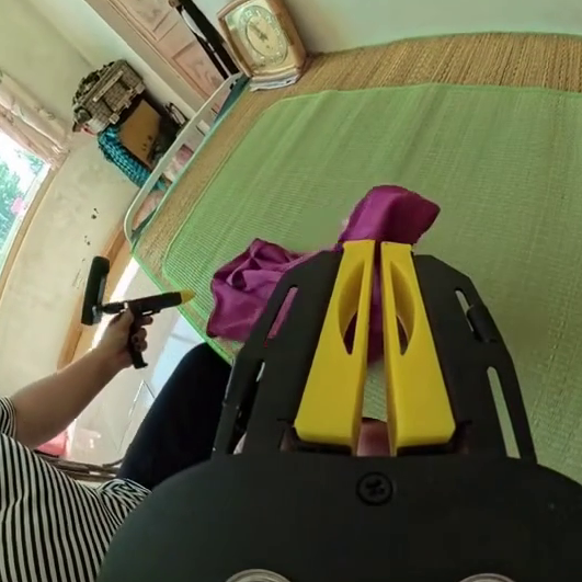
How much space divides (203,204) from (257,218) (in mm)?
308

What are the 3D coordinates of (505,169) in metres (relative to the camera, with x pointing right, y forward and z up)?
(0.338, 0.383, 0.194)

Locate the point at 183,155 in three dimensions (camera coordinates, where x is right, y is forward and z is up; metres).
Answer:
(-0.859, 2.174, 0.980)

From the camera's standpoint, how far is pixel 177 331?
1.837m

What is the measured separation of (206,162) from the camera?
1079 mm

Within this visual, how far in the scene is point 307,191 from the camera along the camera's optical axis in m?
0.665

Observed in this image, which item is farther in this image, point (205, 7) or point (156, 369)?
point (156, 369)

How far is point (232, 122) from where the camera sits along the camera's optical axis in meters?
1.094

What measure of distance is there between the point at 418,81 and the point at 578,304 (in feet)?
1.993

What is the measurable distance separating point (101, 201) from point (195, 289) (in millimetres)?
2639

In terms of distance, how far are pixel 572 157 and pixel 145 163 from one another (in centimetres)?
268.3

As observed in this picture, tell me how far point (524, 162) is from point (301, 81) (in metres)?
0.815

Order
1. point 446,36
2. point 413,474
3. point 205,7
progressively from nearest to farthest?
point 413,474, point 446,36, point 205,7

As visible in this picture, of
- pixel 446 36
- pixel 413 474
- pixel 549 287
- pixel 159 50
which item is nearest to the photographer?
pixel 413 474

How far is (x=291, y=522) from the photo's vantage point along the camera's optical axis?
0.046 metres

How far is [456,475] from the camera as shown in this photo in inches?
1.78

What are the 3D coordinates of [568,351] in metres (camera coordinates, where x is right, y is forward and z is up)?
(0.320, 0.263, -0.086)

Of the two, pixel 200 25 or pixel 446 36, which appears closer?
pixel 446 36

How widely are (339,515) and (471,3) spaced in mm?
917

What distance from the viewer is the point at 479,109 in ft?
1.462

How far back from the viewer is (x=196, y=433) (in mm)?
572

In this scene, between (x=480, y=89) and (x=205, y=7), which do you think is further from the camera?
(x=205, y=7)

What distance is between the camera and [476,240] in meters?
0.388
